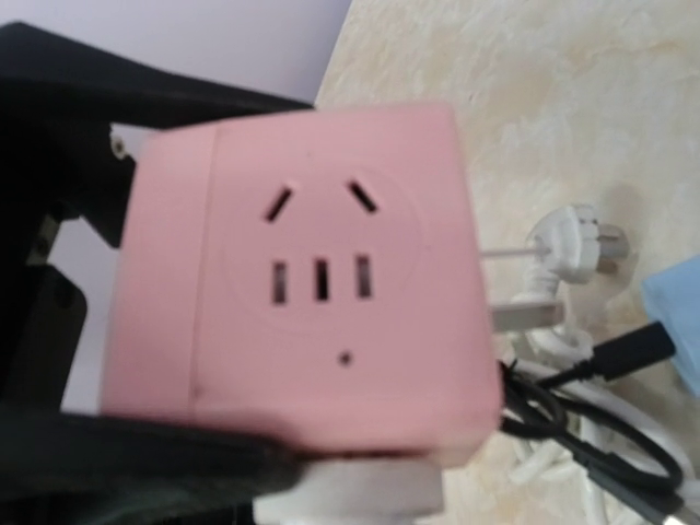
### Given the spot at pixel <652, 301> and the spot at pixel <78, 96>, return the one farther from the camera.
the spot at pixel <652, 301>

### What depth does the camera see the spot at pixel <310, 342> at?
7.4 cm

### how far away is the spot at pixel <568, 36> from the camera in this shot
28.6 cm

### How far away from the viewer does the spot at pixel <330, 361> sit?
7.2 cm

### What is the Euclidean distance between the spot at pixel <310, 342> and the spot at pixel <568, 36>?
28.4 cm

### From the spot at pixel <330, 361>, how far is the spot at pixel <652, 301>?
14.6 cm

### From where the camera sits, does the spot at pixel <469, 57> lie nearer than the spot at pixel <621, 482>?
no

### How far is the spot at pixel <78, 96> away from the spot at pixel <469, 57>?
31.2 cm

